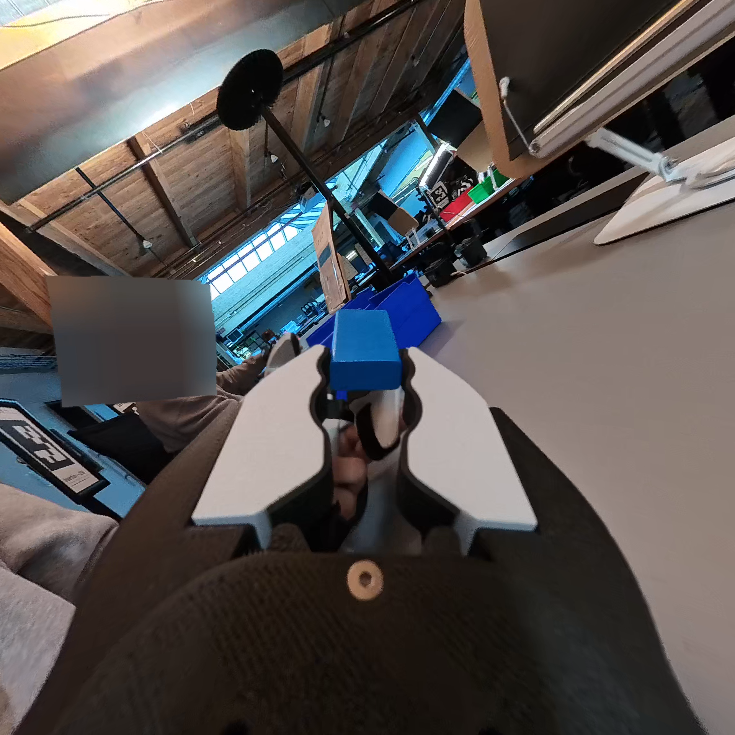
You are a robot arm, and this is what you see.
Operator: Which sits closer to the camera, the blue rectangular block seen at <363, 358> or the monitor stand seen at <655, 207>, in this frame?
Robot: The blue rectangular block.
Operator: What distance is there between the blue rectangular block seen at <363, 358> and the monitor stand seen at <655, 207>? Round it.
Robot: 17 in.
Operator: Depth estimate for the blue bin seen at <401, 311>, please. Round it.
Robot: 20 in.
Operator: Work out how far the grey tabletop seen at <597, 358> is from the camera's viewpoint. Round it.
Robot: 9 in.
